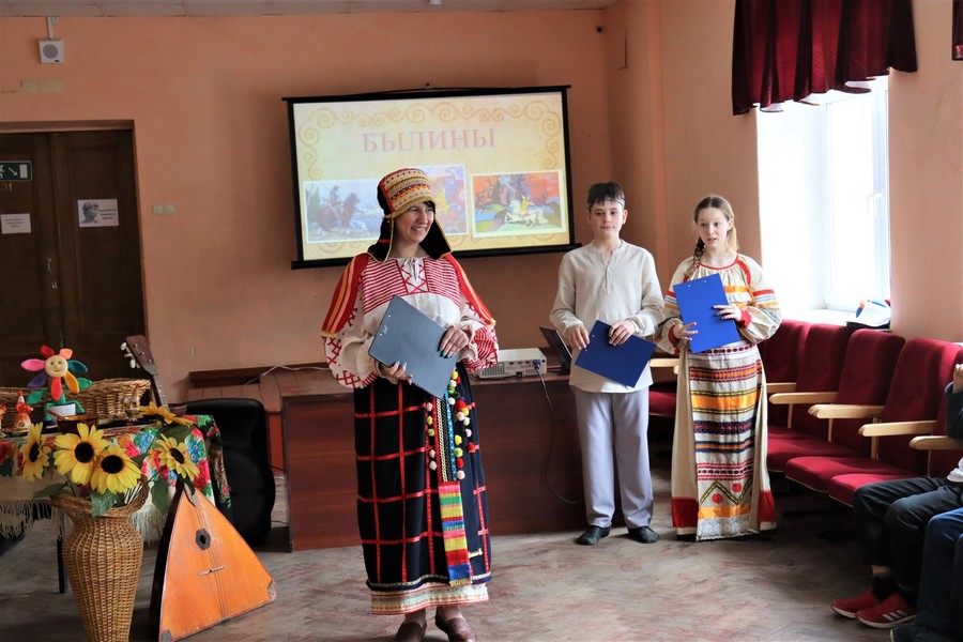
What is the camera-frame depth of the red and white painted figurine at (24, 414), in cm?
361.3
